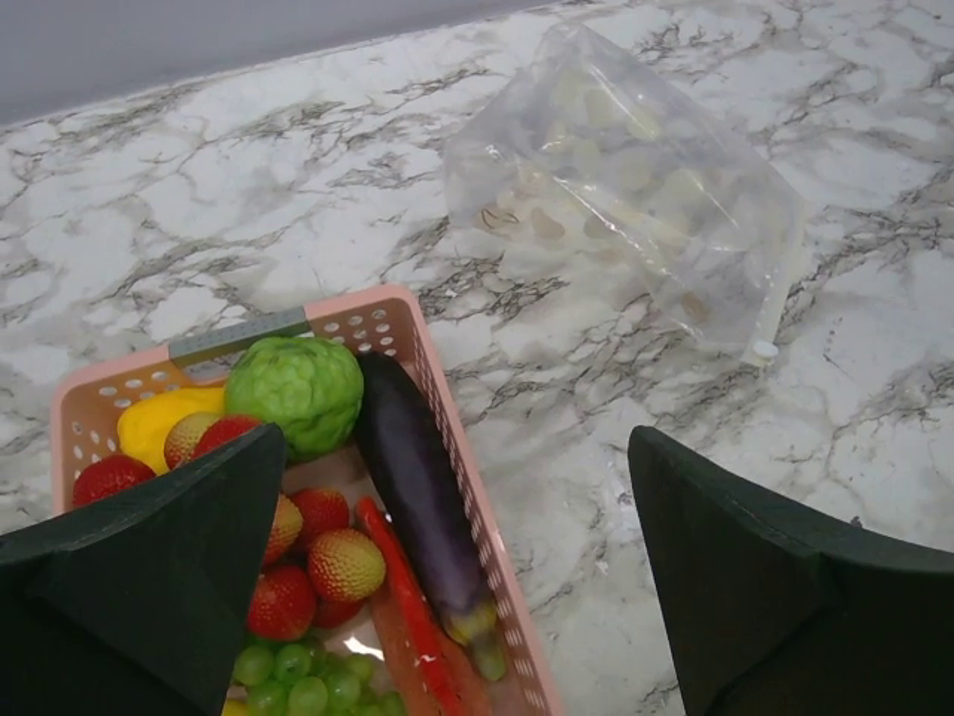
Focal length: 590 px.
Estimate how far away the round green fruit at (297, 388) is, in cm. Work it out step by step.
Actual size: about 7.2 cm
Endpoints: (245, 350), (352, 428)
Size in the image = sqrt((352 - 245)^2 + (428 - 350)^2) = 132 px
Depth = focal length * actual size / size in the image = 590 * 7.2 / 132 = 32.2 cm
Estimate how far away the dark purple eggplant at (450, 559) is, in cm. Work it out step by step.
Actual size: about 19.9 cm
Endpoints: (363, 355), (501, 676)
Size in the image = sqrt((501 - 363)^2 + (676 - 355)^2) = 349 px
Depth = focal length * actual size / size in the image = 590 * 19.9 / 349 = 33.6 cm
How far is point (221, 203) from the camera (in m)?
0.485
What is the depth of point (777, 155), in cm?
52.2
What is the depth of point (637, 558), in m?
0.367
